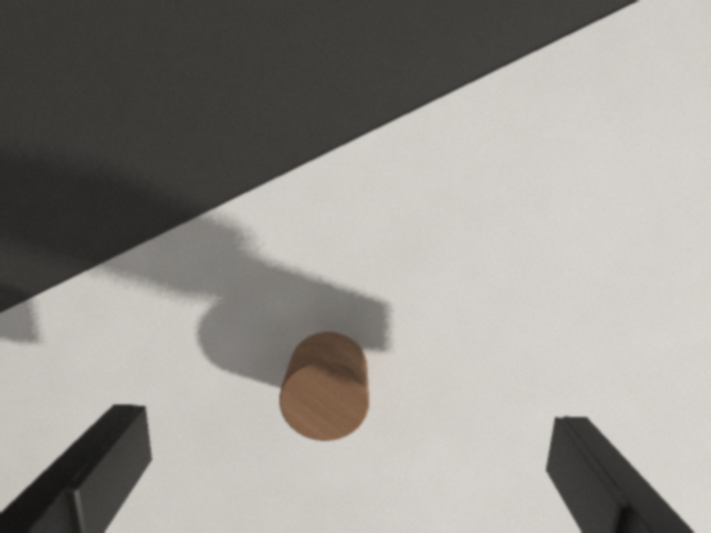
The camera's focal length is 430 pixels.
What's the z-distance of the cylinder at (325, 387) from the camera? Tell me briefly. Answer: Maybe 12.6 cm.
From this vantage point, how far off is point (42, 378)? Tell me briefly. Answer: It's 15.1 cm away.
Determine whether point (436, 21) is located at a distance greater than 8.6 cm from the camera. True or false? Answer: True.
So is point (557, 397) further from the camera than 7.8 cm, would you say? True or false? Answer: True.
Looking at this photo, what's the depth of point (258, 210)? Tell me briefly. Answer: 13.6 cm from the camera.
